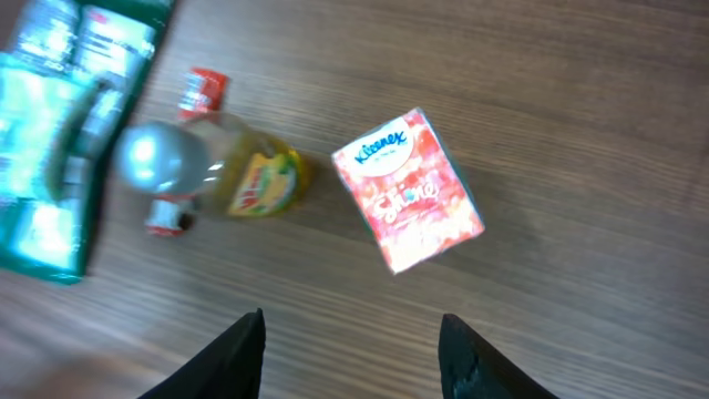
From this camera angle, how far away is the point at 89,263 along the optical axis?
1.102ft

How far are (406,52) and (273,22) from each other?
0.397ft

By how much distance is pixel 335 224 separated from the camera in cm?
30.4

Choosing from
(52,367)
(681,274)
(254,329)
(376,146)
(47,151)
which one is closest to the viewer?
(254,329)

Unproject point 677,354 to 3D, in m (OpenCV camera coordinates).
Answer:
(0.243, 0.115, 0.265)

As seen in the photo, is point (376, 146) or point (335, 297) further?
point (335, 297)

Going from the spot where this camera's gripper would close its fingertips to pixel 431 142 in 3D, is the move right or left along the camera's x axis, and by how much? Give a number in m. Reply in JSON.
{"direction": "right", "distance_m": 0.042}

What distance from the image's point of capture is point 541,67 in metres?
0.283

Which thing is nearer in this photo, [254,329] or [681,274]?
[254,329]

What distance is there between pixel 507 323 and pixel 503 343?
0.053 ft

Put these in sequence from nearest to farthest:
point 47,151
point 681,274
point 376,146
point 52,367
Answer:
point 376,146 < point 681,274 < point 47,151 < point 52,367

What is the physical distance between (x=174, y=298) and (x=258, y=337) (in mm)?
274

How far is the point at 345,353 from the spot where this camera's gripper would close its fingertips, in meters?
0.226

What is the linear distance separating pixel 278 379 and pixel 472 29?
1.103ft

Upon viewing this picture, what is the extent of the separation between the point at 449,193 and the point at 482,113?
5.36 inches

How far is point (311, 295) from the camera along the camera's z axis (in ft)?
1.001

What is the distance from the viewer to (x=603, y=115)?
276mm

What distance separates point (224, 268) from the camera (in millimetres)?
317

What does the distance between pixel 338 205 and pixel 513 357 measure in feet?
0.605

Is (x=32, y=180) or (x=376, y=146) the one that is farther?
(x=32, y=180)

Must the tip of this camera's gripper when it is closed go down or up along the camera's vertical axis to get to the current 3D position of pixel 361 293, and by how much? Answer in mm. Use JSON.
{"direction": "down", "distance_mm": 44}

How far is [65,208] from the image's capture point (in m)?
0.318

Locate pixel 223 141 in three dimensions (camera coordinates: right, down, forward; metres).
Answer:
(-0.066, -0.030, 0.185)

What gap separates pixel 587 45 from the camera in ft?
0.915

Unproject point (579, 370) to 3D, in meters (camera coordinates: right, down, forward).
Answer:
(0.177, 0.132, 0.274)

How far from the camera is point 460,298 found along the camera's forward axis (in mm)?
288

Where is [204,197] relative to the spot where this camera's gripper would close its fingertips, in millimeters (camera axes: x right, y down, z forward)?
(-74, -35, 86)
